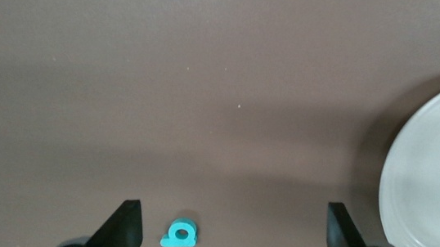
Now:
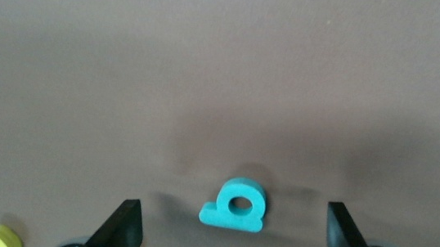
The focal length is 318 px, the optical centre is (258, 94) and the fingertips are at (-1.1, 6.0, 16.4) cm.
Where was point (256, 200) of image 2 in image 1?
[190, 230]
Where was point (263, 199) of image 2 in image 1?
[193, 229]
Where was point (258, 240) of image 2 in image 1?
out of view
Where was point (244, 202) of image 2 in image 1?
[184, 231]
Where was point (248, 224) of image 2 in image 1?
[187, 243]
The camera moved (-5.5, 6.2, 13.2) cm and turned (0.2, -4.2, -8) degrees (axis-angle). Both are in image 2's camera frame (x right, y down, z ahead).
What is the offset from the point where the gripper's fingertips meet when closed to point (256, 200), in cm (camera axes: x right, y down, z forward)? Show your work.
Same point in image 1: (190, 230)
Lens distortion: small
Without the rotation = (190, 230) rotated by (-0.2, 4.2, 8) degrees = (196, 220)
Disparity in x = 196 − 256 = -60 px
Pixels from centre = 196 − 258 = -62 px
Depth = (focal length × move right − pixels from centre × move ahead) / disparity = (318 × (-5.5) − (-62) × 13.2) / (-60) = (-1749 − (-818.4)) / (-60) = -930.6 / (-60) = 15.5 cm
Right of the camera = (x − centre x) × depth / focal length = (256 − 258) × 15.5 / 318 = -0.1 cm
Down from the camera = (y − centre y) × depth / focal length = (200 − 94) × 15.5 / 318 = 5.2 cm
From the fingertips = (right, down, depth) − fingertips = (-0.1, 5.2, 15.5) − (-1.1, 6.0, 16.4) = (1.0, -0.8, -0.9) cm
Between the fingers? yes
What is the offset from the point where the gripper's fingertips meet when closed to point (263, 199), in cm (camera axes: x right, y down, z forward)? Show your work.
Same point in image 1: (193, 229)
Lens distortion: small
Without the rotation = (193, 229) rotated by (-0.2, 4.2, 8) degrees = (199, 220)
Disparity in x = 199 − 263 = -64 px
Pixels from centre = 199 − 258 = -59 px
Depth = (focal length × move right − pixels from centre × move ahead) / disparity = (318 × (-5.5) − (-59) × 13.2) / (-64) = (-1749 − (-778.8)) / (-64) = -970.2 / (-64) = 15.2 cm
Right of the camera = (x − centre x) × depth / focal length = (263 − 258) × 15.2 / 318 = 0.2 cm
Down from the camera = (y − centre y) × depth / focal length = (199 − 94) × 15.2 / 318 = 5.0 cm
From the fingertips = (right, down, depth) − fingertips = (0.2, 5.0, 15.2) − (-1.1, 6.0, 16.4) = (1.3, -1.0, -1.2) cm
Between the fingers? maybe
